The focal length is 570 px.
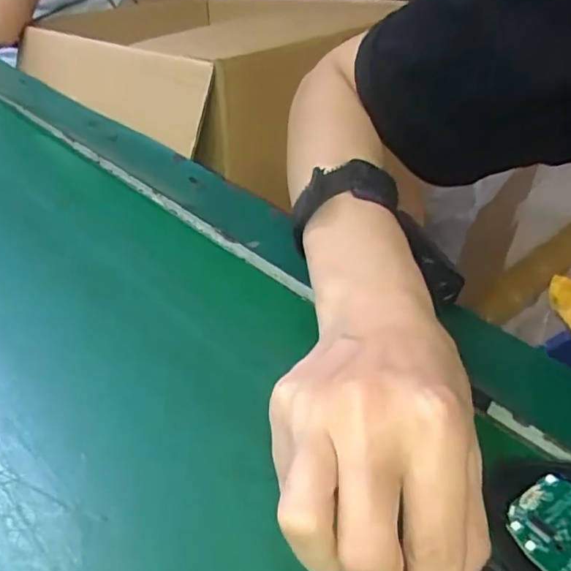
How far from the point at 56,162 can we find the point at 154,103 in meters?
0.119

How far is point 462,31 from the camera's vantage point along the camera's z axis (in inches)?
12.16

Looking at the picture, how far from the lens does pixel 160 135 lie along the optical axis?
58.7 centimetres

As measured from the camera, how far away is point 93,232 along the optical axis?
421 millimetres

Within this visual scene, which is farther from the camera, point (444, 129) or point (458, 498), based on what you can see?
point (444, 129)

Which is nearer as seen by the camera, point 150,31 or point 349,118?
point 349,118

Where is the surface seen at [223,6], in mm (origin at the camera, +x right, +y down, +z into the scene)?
(-146, -642, 1314)

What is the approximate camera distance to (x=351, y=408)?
0.184 meters

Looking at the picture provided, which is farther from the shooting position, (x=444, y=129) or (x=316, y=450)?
(x=444, y=129)

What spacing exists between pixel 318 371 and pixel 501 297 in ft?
6.504

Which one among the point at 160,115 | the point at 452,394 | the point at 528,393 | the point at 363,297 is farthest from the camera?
the point at 160,115

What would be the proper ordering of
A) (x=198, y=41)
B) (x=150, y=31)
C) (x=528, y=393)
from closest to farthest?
(x=528, y=393), (x=198, y=41), (x=150, y=31)

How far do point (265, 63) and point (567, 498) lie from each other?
449 mm

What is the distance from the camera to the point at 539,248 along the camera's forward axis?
2015mm

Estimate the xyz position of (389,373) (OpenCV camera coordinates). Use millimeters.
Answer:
(34, 30, 195)

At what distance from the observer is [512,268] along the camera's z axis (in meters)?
2.026

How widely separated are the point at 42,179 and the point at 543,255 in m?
1.903

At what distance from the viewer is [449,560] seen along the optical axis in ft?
0.581

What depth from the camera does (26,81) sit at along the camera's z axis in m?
0.668

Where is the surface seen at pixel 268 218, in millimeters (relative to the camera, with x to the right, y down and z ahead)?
(-13, -46, 395)

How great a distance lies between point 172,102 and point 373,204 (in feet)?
1.089

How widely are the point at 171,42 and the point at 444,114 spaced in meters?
0.491

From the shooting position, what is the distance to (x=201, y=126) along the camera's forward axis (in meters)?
0.518
